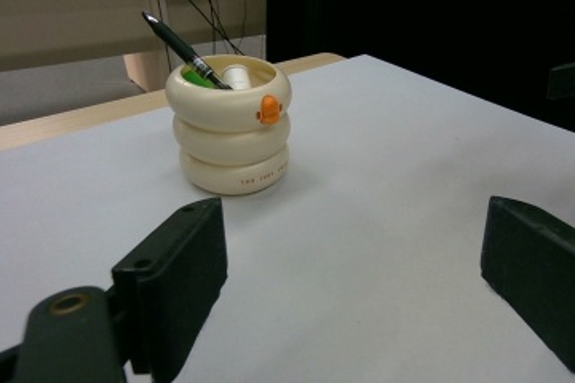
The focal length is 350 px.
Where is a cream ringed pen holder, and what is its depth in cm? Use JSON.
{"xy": [229, 122], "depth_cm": 26.3}
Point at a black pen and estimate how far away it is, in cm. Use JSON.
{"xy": [163, 32], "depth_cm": 28.4}
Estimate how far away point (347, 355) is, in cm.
21.2
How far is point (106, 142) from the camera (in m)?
0.362
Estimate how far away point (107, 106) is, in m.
0.467
